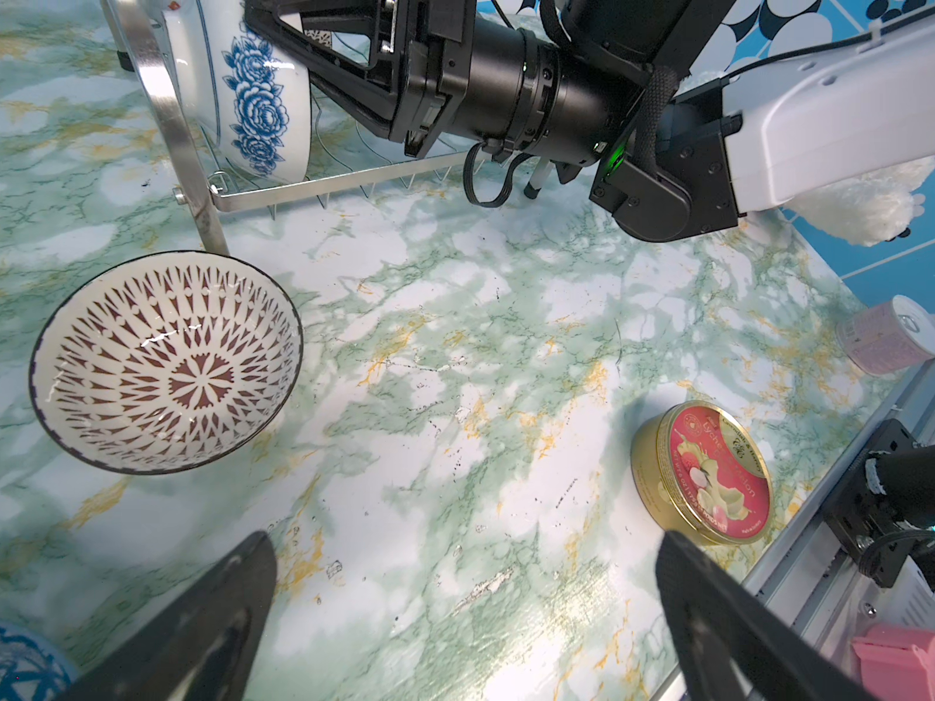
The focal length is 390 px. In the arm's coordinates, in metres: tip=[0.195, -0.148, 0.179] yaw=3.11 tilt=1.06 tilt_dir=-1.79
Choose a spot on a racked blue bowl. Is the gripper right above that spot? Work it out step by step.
Racked blue bowl: at (254, 103)
Going straight down, the gripper lands at: (367, 574)
Gap right in the picture ≈ -0.097 m
Gap up in the picture ≈ 0.191 m
Picture right, in the arm's axes = (cos(yaw), sin(yaw)) = (cos(3.11), sin(3.11)) = (-1.000, 0.032)
Picture up, in the arm's axes = (-sin(yaw), cos(yaw)) = (-0.032, -1.000)
Move = gap right * picture right + gap up * picture up = -0.097 * (-1.000, 0.032) + 0.191 * (-0.032, -1.000) = (0.091, -0.194) m
Goal = tip + move = (0.195, -0.148) + (0.091, -0.194) = (0.286, -0.342) m
Length of the move = sqrt(0.091^2 + (-0.194)^2) = 0.214 m
Lined up (within 0.02 m)? 0.214 >= 0.02, so no
